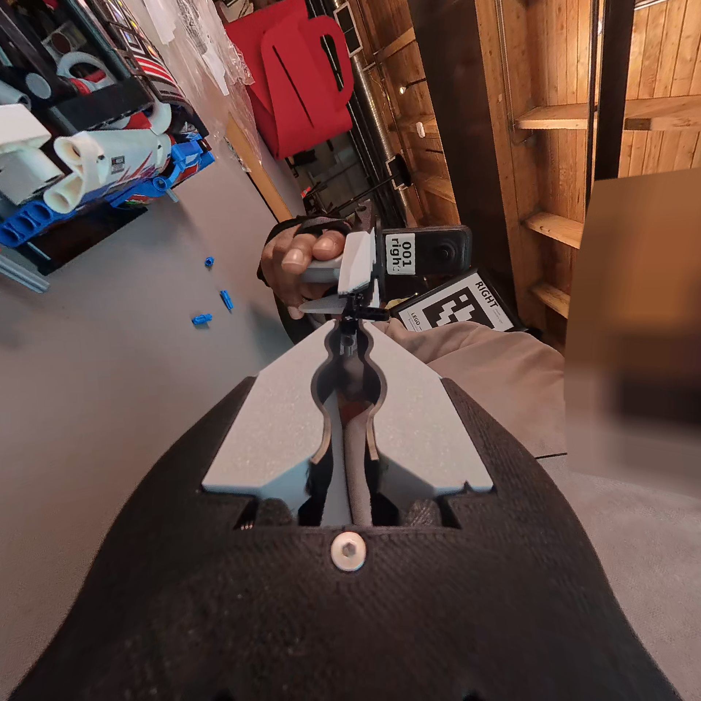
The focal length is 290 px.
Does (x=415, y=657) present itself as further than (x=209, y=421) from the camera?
No

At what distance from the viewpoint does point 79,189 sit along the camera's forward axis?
10.1 cm

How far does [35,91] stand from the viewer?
3.56 inches

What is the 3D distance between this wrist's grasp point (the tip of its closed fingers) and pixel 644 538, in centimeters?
29.3

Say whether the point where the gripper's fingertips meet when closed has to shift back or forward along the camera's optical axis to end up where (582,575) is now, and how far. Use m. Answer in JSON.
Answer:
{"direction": "back", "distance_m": 0.102}

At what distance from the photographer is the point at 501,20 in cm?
286.6

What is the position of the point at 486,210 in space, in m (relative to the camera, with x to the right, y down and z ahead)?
(1.977, -2.029, 4.263)

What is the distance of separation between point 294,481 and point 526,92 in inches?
189.07

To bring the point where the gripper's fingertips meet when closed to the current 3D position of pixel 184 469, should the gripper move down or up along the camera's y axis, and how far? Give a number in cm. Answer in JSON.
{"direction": "down", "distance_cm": 4.2}

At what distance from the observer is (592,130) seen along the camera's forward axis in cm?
249.2

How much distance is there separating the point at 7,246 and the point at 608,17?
3.445 meters

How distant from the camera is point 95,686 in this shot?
0.122 ft

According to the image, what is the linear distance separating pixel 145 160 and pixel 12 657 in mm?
179

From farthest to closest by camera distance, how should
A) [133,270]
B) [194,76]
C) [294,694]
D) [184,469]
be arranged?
[194,76]
[133,270]
[184,469]
[294,694]

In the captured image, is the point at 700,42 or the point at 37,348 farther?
the point at 700,42

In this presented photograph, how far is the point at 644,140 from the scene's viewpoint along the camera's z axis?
253.2 cm

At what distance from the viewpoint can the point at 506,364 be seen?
1.314 ft

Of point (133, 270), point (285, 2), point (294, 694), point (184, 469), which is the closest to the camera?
point (294, 694)

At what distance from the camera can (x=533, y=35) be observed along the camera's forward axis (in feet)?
9.765

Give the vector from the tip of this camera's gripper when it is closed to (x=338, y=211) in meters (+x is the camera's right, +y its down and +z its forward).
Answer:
(-0.186, -2.155, 4.453)

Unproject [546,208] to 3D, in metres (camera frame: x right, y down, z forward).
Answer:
(2.677, -1.940, 4.012)

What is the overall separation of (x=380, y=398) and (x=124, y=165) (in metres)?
0.142

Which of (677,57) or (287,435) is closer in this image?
(287,435)

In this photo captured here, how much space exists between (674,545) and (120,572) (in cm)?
35.5

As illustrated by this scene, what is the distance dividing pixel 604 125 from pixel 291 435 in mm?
3583

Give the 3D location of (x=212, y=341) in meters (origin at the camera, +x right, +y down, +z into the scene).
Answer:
(-0.094, -0.006, 0.199)

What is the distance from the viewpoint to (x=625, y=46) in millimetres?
2037
